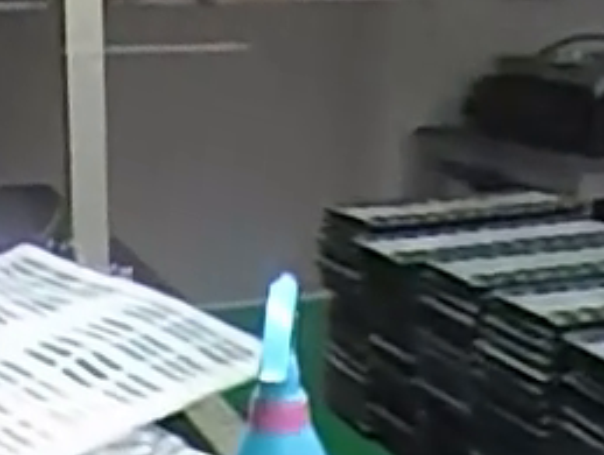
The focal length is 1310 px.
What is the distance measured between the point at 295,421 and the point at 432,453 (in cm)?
28.9

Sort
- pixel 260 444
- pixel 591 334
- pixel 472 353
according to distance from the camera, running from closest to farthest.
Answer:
pixel 260 444, pixel 591 334, pixel 472 353

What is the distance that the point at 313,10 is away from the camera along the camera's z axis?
2375 millimetres

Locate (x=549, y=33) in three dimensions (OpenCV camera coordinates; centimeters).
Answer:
(46.1, -36.0, 251.9)

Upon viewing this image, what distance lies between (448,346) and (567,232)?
141 mm

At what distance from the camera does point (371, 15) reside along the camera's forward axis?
226.7 cm

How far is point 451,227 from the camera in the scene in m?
1.015

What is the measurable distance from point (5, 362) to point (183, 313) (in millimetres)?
166

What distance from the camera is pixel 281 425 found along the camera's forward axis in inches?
26.21

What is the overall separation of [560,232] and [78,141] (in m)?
0.628

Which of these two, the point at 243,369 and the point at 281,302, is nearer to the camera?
the point at 281,302

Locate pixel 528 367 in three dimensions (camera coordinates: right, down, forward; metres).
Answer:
(0.136, 0.085, 0.798)

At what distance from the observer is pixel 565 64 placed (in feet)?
7.851

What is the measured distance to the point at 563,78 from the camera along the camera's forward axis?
2.399 meters

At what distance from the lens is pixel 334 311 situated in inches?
40.84

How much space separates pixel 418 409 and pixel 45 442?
0.274m

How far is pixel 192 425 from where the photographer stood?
1004 millimetres

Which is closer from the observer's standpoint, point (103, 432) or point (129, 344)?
point (103, 432)

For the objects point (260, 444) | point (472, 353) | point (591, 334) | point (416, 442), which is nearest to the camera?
point (260, 444)

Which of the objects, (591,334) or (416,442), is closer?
(591,334)

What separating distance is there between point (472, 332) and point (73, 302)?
1.107ft

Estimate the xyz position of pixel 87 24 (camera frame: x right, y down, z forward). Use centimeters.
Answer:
(-21.6, -20.4, 132.2)

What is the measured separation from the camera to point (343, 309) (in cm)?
102.4
